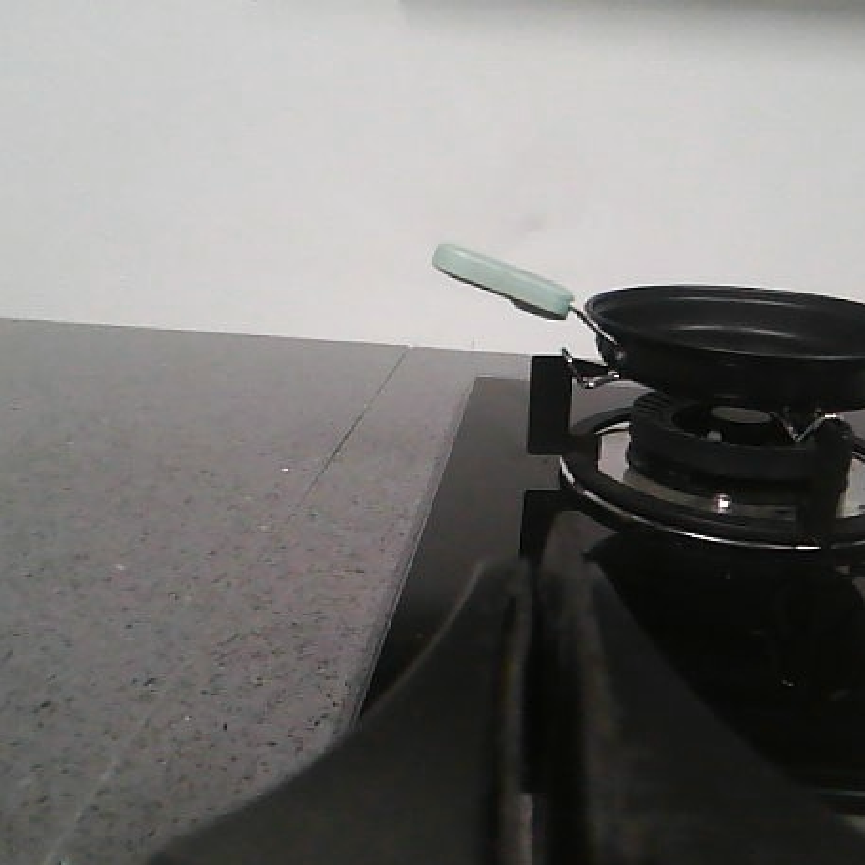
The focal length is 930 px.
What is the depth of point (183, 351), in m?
0.680
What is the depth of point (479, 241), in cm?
71.2
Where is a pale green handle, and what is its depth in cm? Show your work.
Position in the image: (540, 296)
Edges: (435, 256), (569, 307)
Apparent size = √((569 - 435)² + (307 - 256)²) = 143 px
Actual size ≈ 6.4 cm
Depth = focal length × actual size / apparent size = 930 × 6.4 / 143 = 41.6 cm
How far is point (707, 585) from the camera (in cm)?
36.4
